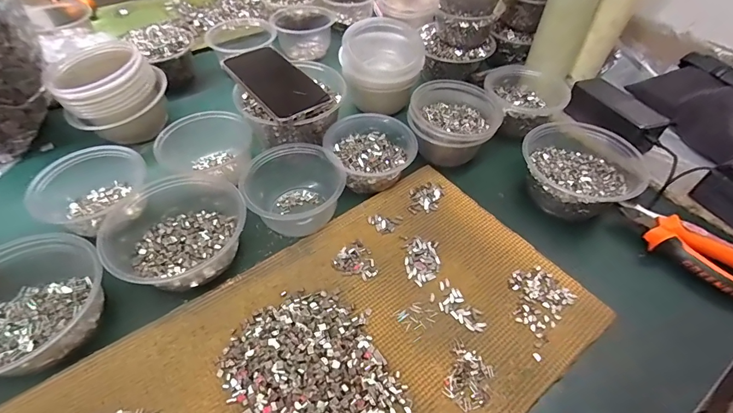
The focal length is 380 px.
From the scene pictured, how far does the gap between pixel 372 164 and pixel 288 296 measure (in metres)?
0.184

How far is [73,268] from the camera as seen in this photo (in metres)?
0.384

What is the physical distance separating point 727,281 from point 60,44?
911 mm

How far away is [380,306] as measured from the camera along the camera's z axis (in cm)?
37.5

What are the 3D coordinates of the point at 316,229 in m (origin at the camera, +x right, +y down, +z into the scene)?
(-0.058, 0.026, 0.440)

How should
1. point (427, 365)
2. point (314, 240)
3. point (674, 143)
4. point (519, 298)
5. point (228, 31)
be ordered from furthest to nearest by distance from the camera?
1. point (228, 31)
2. point (674, 143)
3. point (314, 240)
4. point (519, 298)
5. point (427, 365)

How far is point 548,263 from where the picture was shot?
15.93 inches

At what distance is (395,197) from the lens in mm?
471

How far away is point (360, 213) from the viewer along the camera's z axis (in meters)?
0.453

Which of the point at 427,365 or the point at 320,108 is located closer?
the point at 427,365

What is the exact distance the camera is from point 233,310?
373 millimetres

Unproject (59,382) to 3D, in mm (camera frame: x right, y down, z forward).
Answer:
(-263, 151, 324)

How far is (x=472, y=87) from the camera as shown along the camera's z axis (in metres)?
0.515

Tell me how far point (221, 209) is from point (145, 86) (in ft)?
0.766

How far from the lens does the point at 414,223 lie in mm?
442

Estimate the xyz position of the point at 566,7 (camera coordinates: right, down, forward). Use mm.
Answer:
(272, -271, 514)

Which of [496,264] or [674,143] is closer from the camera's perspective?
[496,264]

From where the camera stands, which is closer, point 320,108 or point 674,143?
point 320,108

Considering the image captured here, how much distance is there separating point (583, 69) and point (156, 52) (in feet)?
2.177

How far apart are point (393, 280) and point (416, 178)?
155 millimetres

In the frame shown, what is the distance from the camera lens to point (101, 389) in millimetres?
320

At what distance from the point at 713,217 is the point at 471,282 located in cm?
32.0

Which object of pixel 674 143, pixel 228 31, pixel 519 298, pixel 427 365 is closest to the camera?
pixel 427 365
